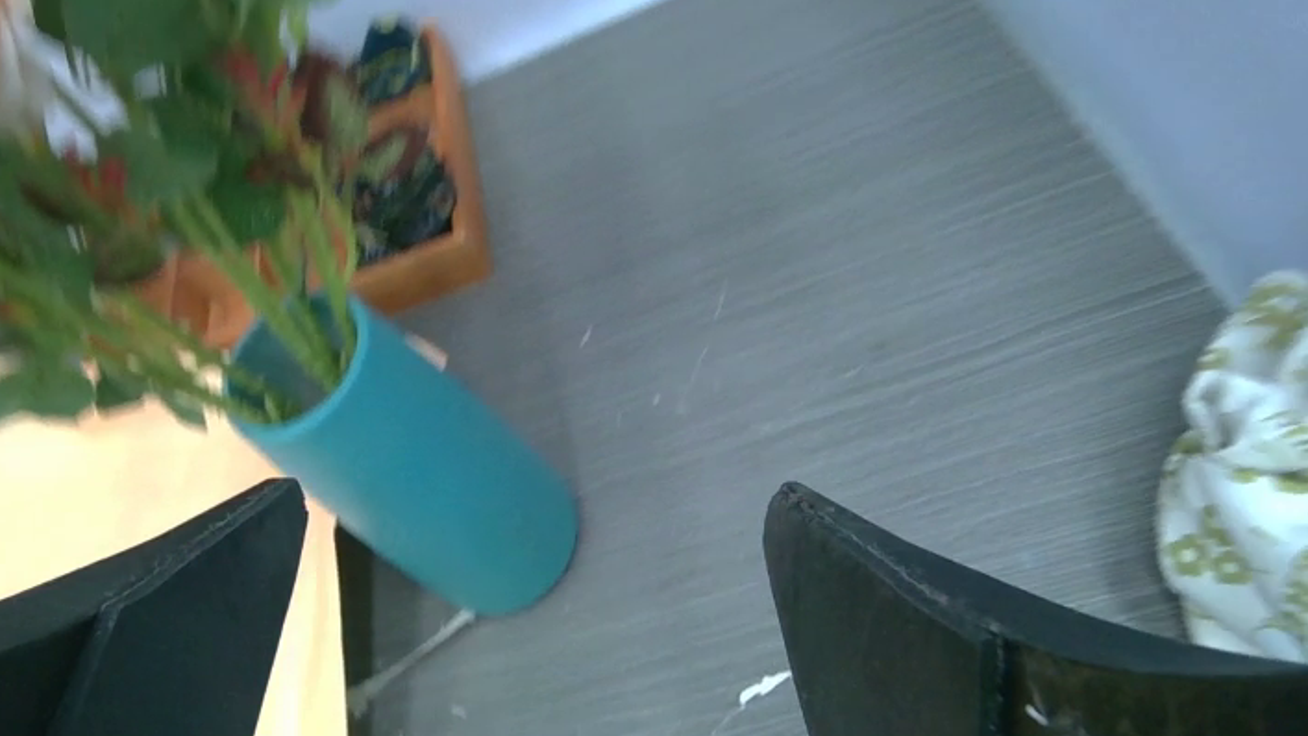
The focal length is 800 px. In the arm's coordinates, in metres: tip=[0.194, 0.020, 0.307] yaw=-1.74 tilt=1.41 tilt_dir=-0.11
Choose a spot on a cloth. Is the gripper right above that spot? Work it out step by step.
Cloth: at (1258, 487)
Where the gripper would land: (755, 723)
Error right in the image ≈ 0.199 m
Error up in the image ≈ 0.055 m
Image right, in the arm's axes = (cos(yaw), sin(yaw)) = (cos(-1.74), sin(-1.74)) = (-0.168, -0.986)
Image up, in the arm's axes = (-sin(yaw), cos(yaw)) = (0.986, -0.168)
Move = error right × image right + error up × image up = 0.199 × (-0.168, -0.986) + 0.055 × (0.986, -0.168) = (0.021, -0.205) m
New position = tip + move = (0.194, 0.020) + (0.021, -0.205) = (0.215, -0.185) m
Distance to move = √(0.021² + (-0.205)²) = 0.206 m
Lined up (within 0.02 m)? 0.206 ≥ 0.02, so no
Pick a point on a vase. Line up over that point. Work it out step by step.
Vase: at (406, 459)
Where the gripper would land: (755, 723)
Error right in the image ≈ -0.108 m
Error up in the image ≈ 0.088 m
Image right, in the arm's axes = (cos(yaw), sin(yaw)) = (cos(-1.74), sin(-1.74)) = (-0.168, -0.986)
Image up, in the arm's axes = (-sin(yaw), cos(yaw)) = (0.986, -0.168)
Move = error right × image right + error up × image up = -0.108 × (-0.168, -0.986) + 0.088 × (0.986, -0.168) = (0.105, 0.092) m
New position = tip + move = (0.194, 0.020) + (0.105, 0.092) = (0.299, 0.112) m
Distance to move = √(0.105² + 0.092²) = 0.140 m
Lined up to begin with (within 0.02 m)? 0.140 ≥ 0.02, so no
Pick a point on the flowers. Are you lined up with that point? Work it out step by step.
Flowers: at (139, 156)
Where the gripper would land: (755, 723)
Error right in the image ≈ -0.118 m
Error up in the image ≈ 0.123 m
Image right, in the arm's axes = (cos(yaw), sin(yaw)) = (cos(-1.74), sin(-1.74)) = (-0.168, -0.986)
Image up, in the arm's axes = (-sin(yaw), cos(yaw)) = (0.986, -0.168)
Move = error right × image right + error up × image up = -0.118 × (-0.168, -0.986) + 0.123 × (0.986, -0.168) = (0.141, 0.096) m
New position = tip + move = (0.194, 0.020) + (0.141, 0.096) = (0.335, 0.116) m
Distance to move = √(0.141² + 0.096²) = 0.171 m
Lined up (within 0.02 m)? 0.171 ≥ 0.02, so no
